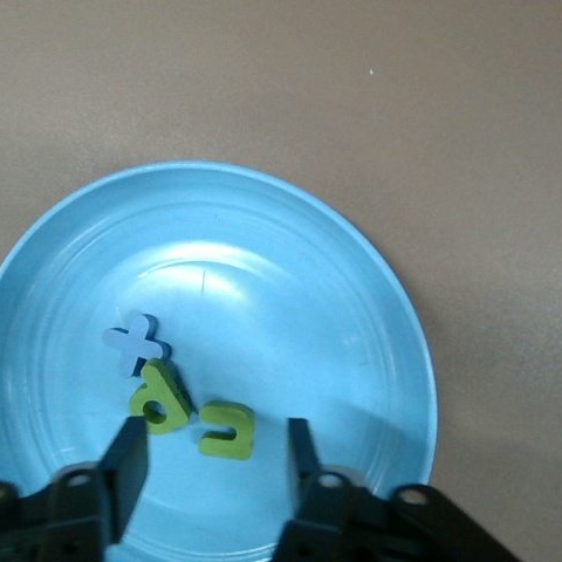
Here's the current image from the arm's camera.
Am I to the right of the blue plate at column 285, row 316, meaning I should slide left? No.
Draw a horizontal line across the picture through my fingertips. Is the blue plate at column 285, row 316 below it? No.
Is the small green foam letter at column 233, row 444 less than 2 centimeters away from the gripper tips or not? No.
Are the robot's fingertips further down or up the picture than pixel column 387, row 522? Up.
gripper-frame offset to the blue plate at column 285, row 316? Right 2.8 centimeters, then up 4.6 centimeters, then forward 3.9 centimeters.
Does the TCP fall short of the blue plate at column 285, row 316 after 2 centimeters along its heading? Yes.
